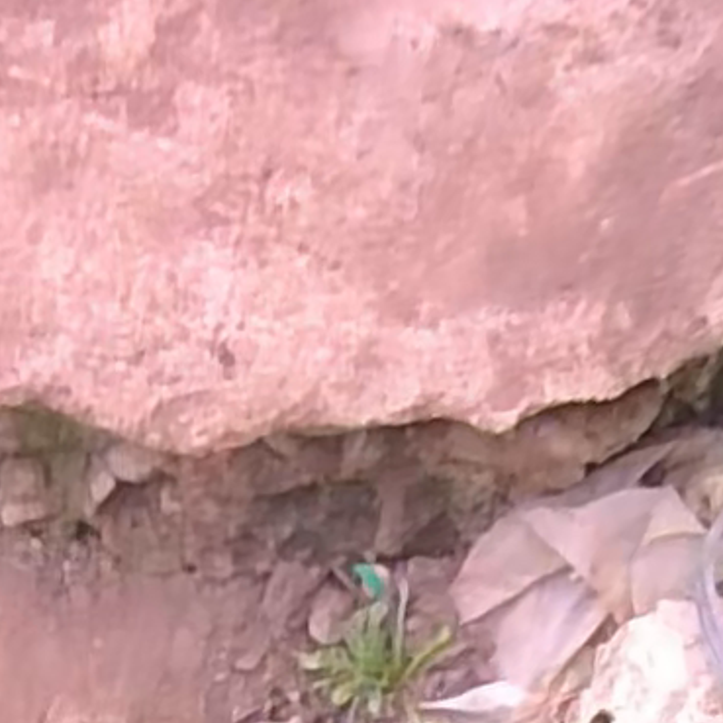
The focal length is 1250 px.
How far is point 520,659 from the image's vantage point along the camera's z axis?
2.819 ft

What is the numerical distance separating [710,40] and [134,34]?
1.418 ft

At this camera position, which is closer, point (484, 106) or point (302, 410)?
point (302, 410)

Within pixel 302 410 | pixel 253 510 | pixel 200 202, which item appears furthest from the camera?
pixel 253 510

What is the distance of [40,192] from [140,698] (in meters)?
0.370

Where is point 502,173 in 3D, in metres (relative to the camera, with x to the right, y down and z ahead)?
(0.097, -0.127, 0.869)

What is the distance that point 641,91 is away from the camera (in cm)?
93.3

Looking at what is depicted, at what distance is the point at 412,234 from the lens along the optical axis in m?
0.832

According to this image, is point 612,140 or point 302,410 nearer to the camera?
point 302,410

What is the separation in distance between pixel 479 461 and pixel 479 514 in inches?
3.62

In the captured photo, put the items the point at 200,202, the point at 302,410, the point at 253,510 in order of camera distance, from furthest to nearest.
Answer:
the point at 253,510, the point at 200,202, the point at 302,410

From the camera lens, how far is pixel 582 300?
31.57 inches

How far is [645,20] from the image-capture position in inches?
38.69

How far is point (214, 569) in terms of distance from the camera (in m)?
0.944

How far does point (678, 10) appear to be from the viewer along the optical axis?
995 mm

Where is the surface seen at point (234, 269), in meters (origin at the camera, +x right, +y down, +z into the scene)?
(-0.080, -0.057, 0.808)

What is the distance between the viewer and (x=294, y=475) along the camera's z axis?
0.860 meters

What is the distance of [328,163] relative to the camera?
0.862 meters

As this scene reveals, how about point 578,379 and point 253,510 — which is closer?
point 578,379

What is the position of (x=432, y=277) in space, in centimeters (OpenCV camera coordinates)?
(4.5, -5.3, 80.8)

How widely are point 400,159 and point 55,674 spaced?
0.461 meters

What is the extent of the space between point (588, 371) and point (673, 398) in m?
0.186

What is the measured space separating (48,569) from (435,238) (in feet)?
1.326
